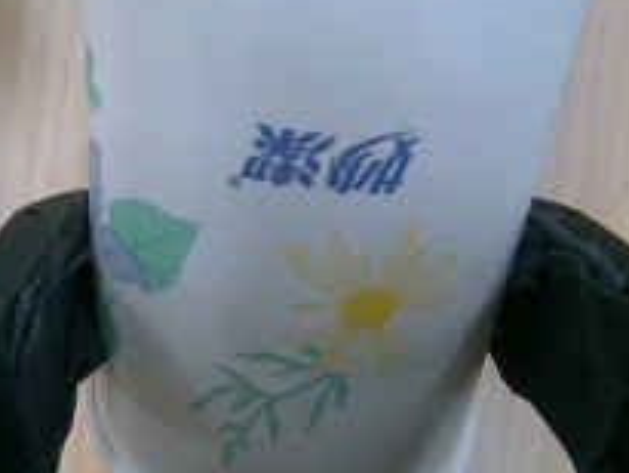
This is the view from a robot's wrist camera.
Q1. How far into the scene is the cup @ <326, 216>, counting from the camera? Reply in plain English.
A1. Measured from the camera, the cup @ <326, 216> is 64 millimeters away.

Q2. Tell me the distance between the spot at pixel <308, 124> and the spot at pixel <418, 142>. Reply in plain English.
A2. Taking depth into account, the spot at pixel <308, 124> and the spot at pixel <418, 142> are 10 millimeters apart.

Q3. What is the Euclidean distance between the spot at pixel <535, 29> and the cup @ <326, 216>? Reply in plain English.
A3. The direct distance between the spot at pixel <535, 29> and the cup @ <326, 216> works out to 26 millimeters.

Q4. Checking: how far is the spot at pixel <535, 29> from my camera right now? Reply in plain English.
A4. Seen from the camera, the spot at pixel <535, 29> lies at a depth of 64 millimeters.

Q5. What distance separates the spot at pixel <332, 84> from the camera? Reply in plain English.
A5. As far as I can tell, the spot at pixel <332, 84> is 59 millimeters from the camera.

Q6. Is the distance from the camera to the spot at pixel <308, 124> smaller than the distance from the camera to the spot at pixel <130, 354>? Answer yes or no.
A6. yes

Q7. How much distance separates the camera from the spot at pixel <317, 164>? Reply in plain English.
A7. The spot at pixel <317, 164> lies at roughly 62 millimeters from the camera.

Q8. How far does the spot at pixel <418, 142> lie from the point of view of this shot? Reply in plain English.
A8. The scene depth at the spot at pixel <418, 142> is 63 millimeters.

